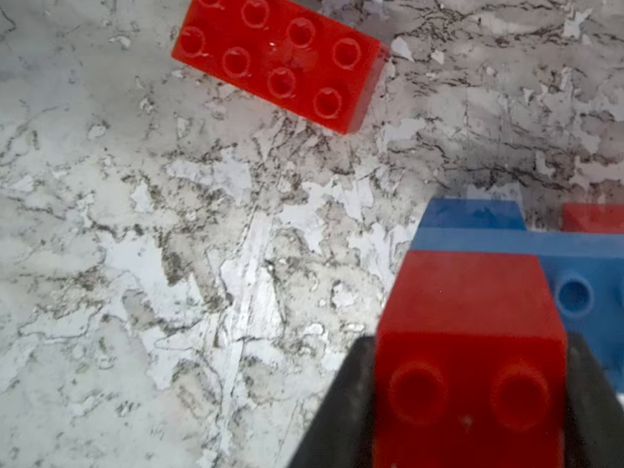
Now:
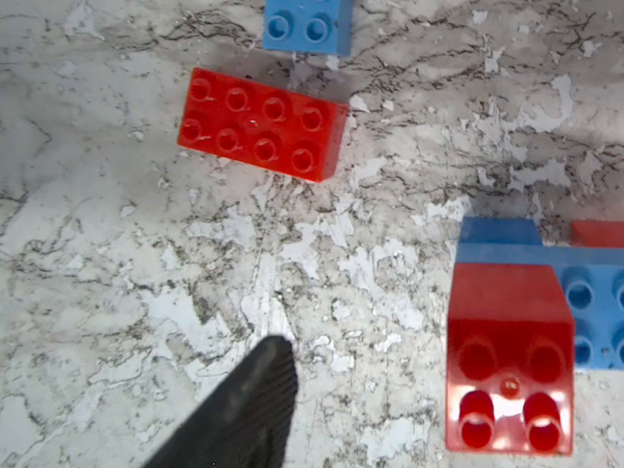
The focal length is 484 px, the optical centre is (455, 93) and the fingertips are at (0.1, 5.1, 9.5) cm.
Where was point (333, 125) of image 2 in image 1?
[370, 67]
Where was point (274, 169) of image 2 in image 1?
[289, 108]
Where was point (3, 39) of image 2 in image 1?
out of view
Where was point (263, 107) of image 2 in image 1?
[288, 28]
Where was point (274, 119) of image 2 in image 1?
[300, 45]
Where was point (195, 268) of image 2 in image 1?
[171, 216]
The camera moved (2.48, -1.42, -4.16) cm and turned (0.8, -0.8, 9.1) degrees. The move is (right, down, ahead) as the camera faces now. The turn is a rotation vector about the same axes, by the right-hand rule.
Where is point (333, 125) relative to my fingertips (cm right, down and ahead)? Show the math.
Match in image 1: (370, 67)
Lens distortion: small
Without the rotation = (370, 67) rotated by (-0.8, 0.8, -9.1) degrees = (374, 87)
Shift in x = 374 - 333 = 41 px
Pixels from centre = 374 - 455 = -81 px
Depth = (focal length * move right - pixels from centre * move ahead) / shift = (484 * 2.48 - (-81) * (-4.16)) / 41 = (1200.32 - 336.96) / 41 = 863.36 / 41 = 21.1 cm
Right of the camera = (x - centre x) * depth / focal length = (333 - 455) * 21.1 / 484 = -5.3 cm
Down from the camera = (y - centre y) * depth / focal length = (125 - 93) * 21.1 / 484 = 1.4 cm
From the fingertips = (right, down, depth) - fingertips = (-5.3, 1.4, 21.1) - (0.1, 5.1, 9.5) = (-5.4, -3.7, 11.6) cm
Would closing now pinch that exact spot? no
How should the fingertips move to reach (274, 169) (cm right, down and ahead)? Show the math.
Match in image 1: (289, 108)
Lens distortion: small, but non-square pixels can throw off triangulation
Depth ≈ 20.1 cm
Right of the camera ≈ -7.5 cm
Down from the camera ≈ 2.9 cm
From the fingertips = (right, down, depth) - fingertips = (-7.5, 2.9, 20.1) - (0.1, 5.1, 9.5) = (-7.6, -2.2, 10.6) cm
Would closing now pinch that exact spot? no
